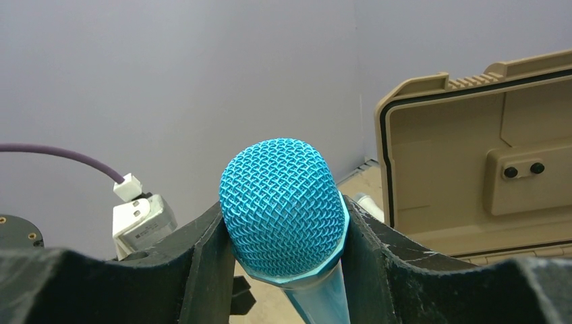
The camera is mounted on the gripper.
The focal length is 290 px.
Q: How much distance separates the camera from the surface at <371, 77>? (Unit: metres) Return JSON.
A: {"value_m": 0.789}
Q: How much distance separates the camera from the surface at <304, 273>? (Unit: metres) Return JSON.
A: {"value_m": 0.100}
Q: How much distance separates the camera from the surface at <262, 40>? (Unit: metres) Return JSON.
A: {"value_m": 0.639}
